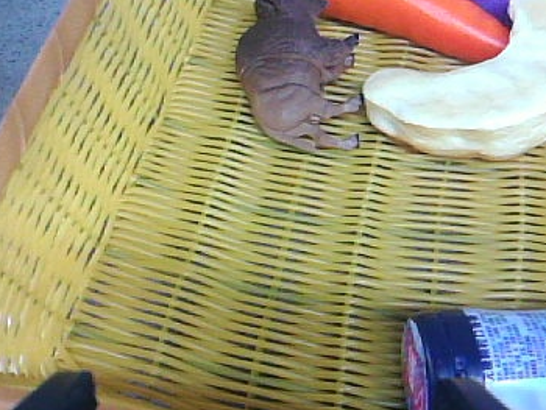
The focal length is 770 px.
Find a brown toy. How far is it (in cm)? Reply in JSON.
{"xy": [286, 63], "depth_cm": 36.8}
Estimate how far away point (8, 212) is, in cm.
27.6
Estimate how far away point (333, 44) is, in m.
0.376
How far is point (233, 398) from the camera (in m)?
0.293
